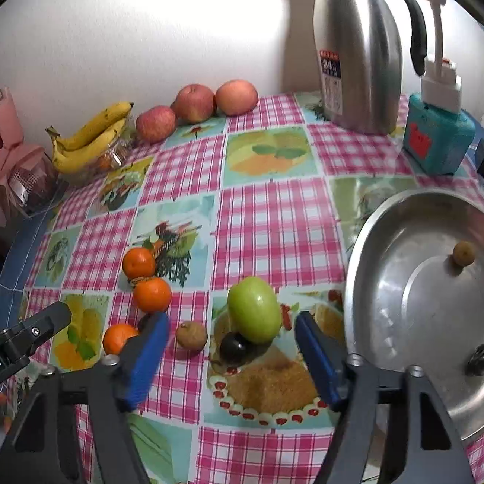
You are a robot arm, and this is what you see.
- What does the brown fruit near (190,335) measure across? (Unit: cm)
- I'd put it at 2.5cm.
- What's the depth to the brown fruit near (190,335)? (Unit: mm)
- The depth is 169mm.
